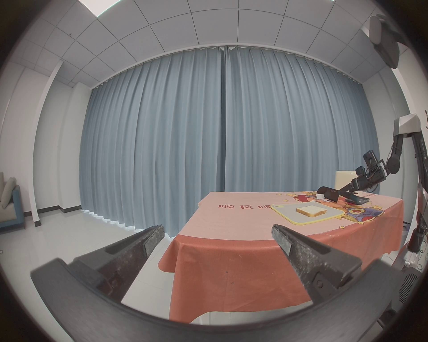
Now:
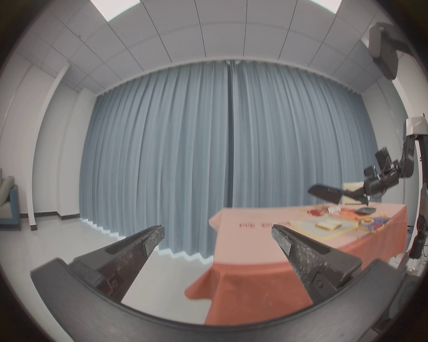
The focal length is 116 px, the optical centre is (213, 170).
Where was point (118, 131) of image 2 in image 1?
[113, 123]
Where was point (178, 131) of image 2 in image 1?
[171, 119]
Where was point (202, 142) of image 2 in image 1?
[195, 129]
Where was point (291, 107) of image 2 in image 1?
[286, 93]
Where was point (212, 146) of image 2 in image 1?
[205, 132]
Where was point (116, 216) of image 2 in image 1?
[115, 204]
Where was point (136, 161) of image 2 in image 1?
[132, 151]
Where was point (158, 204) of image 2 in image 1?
[154, 191]
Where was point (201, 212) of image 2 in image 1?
[194, 198]
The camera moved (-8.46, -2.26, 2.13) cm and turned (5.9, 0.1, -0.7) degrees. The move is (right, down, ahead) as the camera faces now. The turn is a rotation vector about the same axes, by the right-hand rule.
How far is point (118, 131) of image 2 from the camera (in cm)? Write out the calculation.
In image 1: (113, 123)
Lens distortion: too large to triangulate
Depth by eye: about 150.8 cm
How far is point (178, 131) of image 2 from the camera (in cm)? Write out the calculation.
In image 1: (171, 119)
Lens distortion: too large to triangulate
Depth by eye: about 135.7 cm
